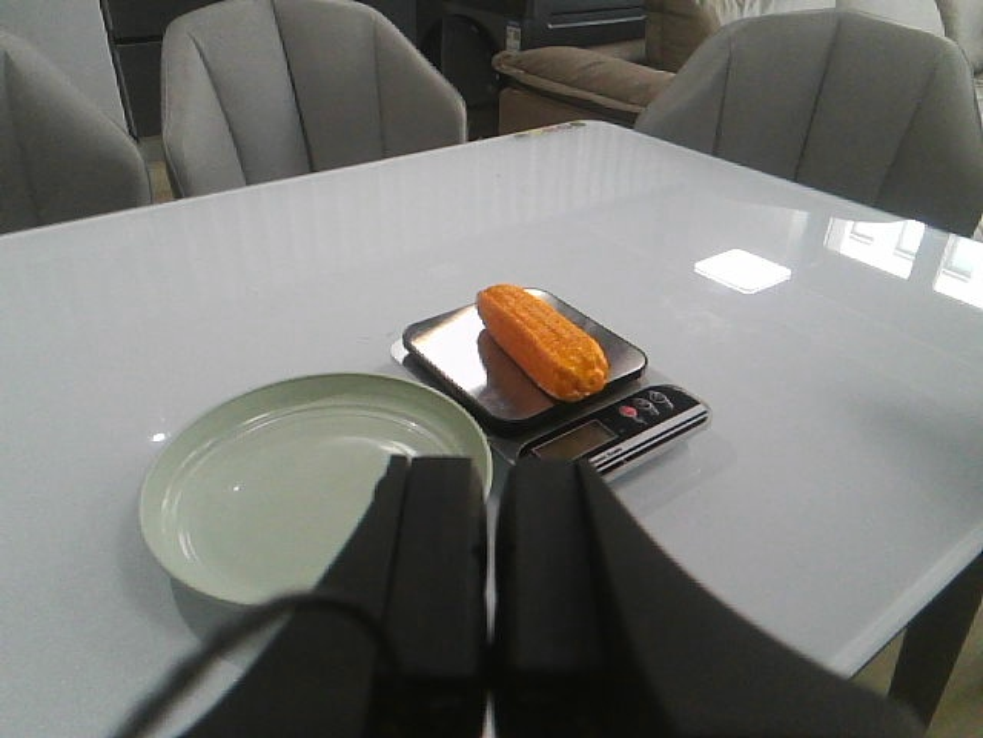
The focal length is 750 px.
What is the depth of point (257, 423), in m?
0.499
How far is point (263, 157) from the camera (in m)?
1.187
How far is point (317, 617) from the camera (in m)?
0.075
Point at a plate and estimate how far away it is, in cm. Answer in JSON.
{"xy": [254, 498], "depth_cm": 44.8}
